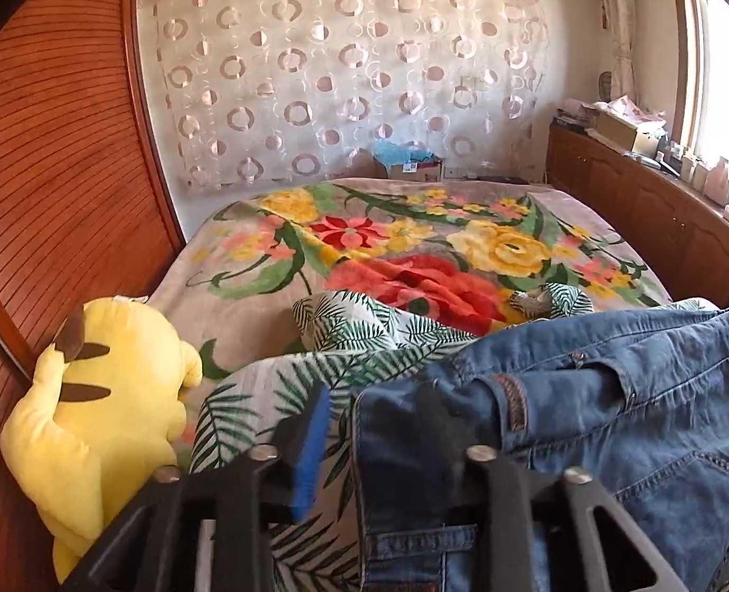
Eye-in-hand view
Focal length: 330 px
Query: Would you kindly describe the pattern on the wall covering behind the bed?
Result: It has rows of rings and round dots on a pale background.
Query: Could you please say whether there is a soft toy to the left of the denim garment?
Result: Yes, there is.
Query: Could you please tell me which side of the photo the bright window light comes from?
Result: The right side
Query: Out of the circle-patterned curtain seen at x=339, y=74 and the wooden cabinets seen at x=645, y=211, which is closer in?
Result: The wooden cabinets.
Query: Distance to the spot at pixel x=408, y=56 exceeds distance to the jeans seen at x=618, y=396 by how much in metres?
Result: 1.242 metres.
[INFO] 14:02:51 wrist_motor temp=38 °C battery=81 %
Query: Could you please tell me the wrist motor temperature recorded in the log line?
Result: The wrist motor temperature was 38 °C.
